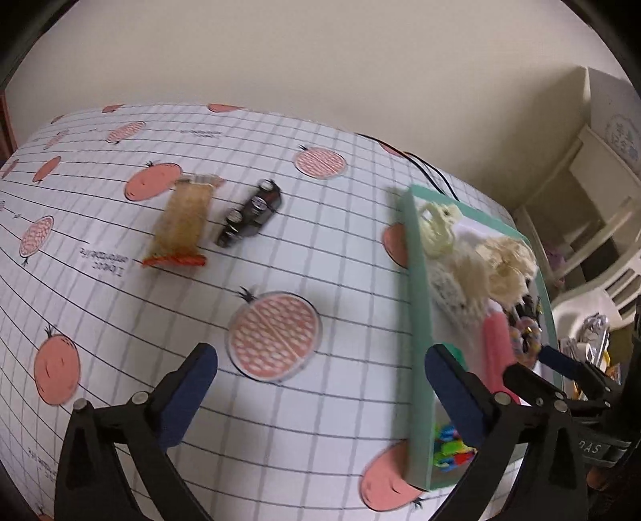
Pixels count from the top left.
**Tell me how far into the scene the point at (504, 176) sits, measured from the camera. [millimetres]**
Roughly 384 mm.

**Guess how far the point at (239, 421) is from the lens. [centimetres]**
Roughly 13.3 cm.

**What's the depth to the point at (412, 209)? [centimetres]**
The camera is 23.3 cm from the point at (412, 209).

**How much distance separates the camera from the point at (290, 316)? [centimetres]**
Roughly 17.8 cm.

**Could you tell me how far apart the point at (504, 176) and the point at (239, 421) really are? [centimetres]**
Somewhere around 59.6 cm.

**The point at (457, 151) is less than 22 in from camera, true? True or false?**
True

